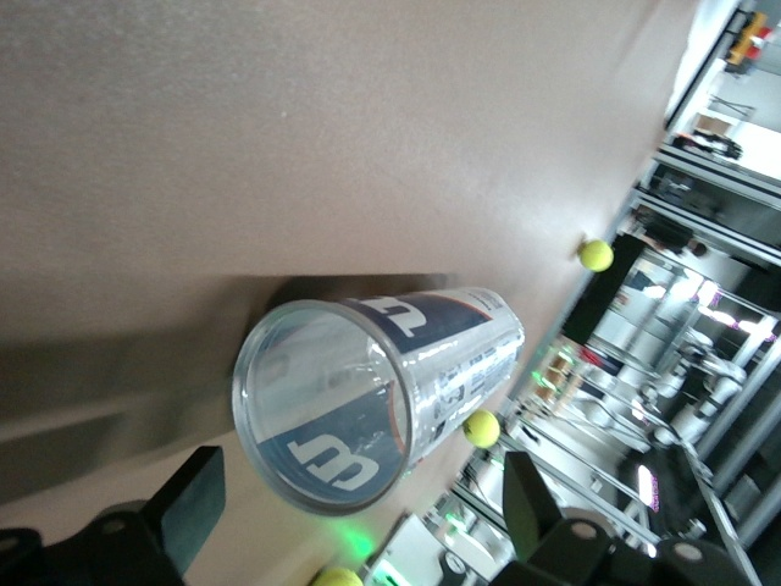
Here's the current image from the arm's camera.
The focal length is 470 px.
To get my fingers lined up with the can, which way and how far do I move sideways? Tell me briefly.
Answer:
About 0.009 m left, I think.
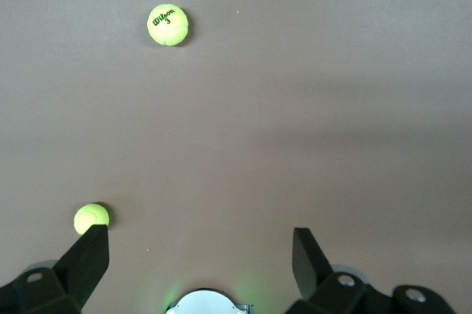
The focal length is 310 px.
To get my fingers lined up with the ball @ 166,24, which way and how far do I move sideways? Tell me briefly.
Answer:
About 0.078 m left, I think.
